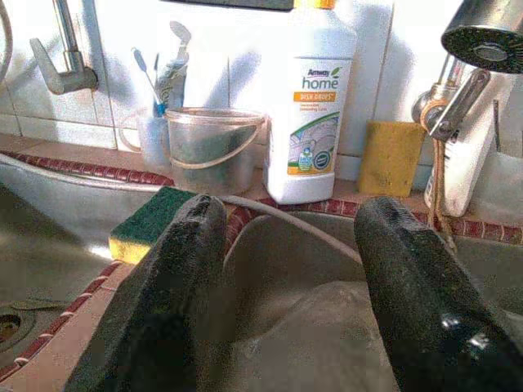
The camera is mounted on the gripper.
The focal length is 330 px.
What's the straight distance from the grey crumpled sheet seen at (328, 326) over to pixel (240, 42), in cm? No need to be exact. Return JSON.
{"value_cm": 35}
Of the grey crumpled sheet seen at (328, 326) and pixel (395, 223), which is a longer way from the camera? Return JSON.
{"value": "grey crumpled sheet seen at (328, 326)"}
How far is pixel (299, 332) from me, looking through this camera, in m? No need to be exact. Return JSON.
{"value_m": 0.32}
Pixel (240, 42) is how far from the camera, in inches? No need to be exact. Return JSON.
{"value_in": 16}
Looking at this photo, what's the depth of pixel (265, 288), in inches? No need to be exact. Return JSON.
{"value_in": 16}
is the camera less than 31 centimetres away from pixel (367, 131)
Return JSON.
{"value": false}
